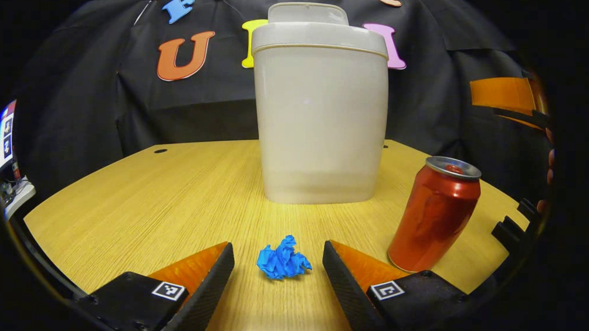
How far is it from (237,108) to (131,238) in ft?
2.08

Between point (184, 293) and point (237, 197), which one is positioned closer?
point (184, 293)

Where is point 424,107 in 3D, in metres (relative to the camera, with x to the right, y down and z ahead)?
(0.565, -0.285, 0.629)

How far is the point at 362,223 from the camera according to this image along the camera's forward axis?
227 mm

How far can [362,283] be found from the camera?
0.272ft

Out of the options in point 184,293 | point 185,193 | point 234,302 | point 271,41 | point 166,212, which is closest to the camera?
point 184,293

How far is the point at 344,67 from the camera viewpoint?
0.19 metres

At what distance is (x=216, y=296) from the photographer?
82 millimetres

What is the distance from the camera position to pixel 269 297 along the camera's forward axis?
0.398 ft

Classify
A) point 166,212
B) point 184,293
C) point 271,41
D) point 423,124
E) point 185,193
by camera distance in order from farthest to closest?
point 423,124
point 185,193
point 166,212
point 271,41
point 184,293

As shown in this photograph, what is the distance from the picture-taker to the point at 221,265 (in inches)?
4.11

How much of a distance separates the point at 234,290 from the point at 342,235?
0.14 m

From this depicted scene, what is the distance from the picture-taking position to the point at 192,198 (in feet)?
0.89

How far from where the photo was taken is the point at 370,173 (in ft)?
0.85

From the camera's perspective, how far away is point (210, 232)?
0.655 feet

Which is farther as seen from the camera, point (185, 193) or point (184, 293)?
point (185, 193)

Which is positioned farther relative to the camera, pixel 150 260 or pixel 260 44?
pixel 260 44

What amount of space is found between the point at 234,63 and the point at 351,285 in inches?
32.24

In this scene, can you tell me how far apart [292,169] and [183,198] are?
19.3cm

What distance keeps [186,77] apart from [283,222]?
0.78 m

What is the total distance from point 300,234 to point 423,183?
151 millimetres

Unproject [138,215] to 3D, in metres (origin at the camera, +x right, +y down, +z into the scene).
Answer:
(-0.237, 0.087, 0.202)

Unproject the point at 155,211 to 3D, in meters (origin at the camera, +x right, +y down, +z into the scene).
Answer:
(-0.214, 0.080, 0.222)
